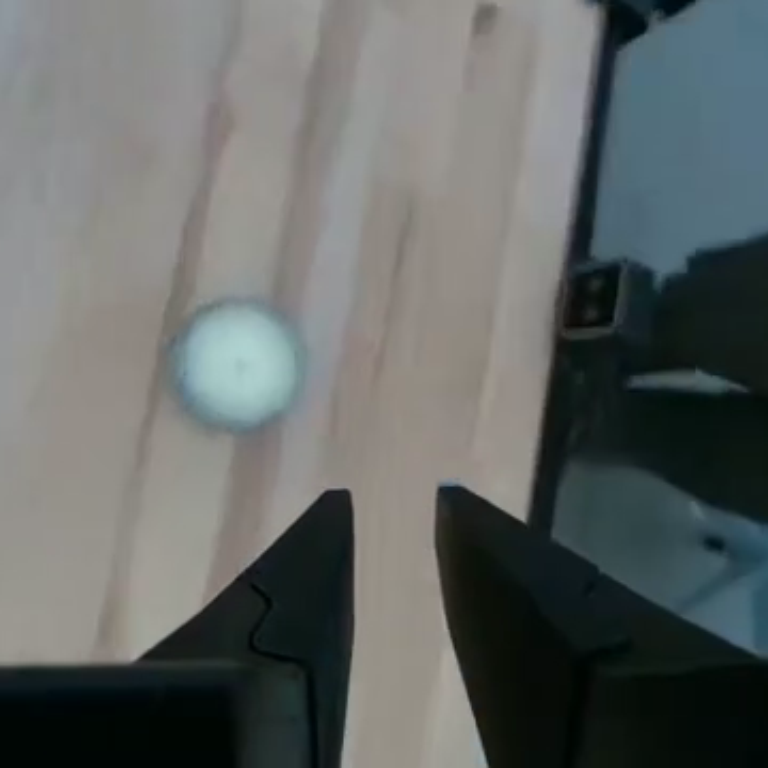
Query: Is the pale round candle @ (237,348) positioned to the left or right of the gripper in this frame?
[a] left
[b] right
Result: a
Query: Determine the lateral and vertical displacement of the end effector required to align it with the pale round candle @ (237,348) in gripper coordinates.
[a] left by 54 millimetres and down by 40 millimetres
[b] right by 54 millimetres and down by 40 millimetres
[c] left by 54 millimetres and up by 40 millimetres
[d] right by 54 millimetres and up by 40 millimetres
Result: a
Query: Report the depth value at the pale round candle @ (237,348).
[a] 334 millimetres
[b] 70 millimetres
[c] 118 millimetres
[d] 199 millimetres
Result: a
